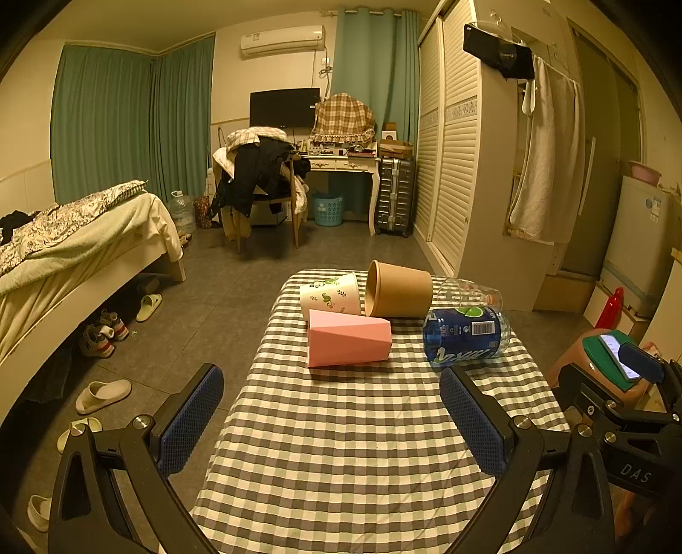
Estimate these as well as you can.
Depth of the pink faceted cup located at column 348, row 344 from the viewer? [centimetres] 29.0 cm
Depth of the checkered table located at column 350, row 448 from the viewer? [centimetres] 21.6 cm
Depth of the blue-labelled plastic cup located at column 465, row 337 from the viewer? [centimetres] 28.4 cm
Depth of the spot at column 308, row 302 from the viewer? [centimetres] 36.1 cm
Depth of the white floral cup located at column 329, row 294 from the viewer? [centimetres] 35.9 cm
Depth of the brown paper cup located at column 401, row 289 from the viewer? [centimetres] 36.0 cm
